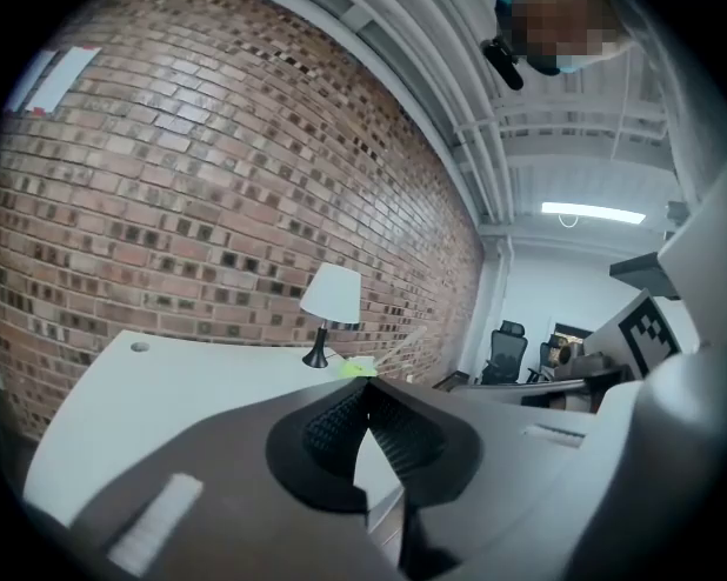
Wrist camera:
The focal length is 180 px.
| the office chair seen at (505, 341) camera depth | 1809 mm. |
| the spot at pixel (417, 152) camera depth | 1056 mm. |
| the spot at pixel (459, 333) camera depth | 2446 mm. |
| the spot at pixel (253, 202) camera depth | 507 mm. |
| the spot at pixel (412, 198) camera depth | 1092 mm. |
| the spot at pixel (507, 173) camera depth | 1276 mm. |
